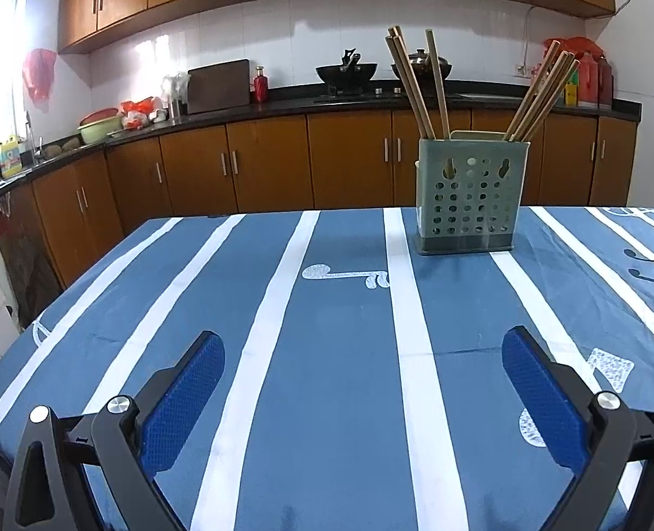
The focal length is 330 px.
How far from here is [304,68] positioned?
1741 mm

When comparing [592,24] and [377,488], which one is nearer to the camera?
[377,488]

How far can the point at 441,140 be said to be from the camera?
12.73 inches

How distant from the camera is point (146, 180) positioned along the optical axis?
5.049 ft

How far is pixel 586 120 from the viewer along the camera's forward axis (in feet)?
4.096

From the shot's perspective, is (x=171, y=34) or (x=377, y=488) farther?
(x=171, y=34)

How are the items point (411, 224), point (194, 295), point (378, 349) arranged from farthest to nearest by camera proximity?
point (411, 224)
point (194, 295)
point (378, 349)

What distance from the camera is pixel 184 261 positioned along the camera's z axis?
0.435 meters

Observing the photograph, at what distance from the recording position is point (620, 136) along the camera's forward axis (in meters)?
1.251

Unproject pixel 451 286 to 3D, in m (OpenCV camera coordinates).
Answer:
(0.130, 0.024, 0.337)

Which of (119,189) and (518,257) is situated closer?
(518,257)

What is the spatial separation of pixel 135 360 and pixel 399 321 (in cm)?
25.0

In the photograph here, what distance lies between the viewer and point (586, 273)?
1.039ft

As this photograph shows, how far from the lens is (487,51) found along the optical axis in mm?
1596

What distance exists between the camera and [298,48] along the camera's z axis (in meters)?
1.683

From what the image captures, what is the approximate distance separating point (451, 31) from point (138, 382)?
2192 mm

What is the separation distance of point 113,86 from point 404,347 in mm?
2588

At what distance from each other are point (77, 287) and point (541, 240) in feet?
2.185

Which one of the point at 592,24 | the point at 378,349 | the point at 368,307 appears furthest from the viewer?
the point at 592,24

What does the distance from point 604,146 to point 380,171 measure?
1318 millimetres

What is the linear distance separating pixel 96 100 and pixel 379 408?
8.963 feet

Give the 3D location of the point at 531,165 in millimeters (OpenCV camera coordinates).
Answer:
(1023, -493, 1404)

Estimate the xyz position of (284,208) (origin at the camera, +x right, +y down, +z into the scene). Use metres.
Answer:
(-0.206, -0.274, 1.593)
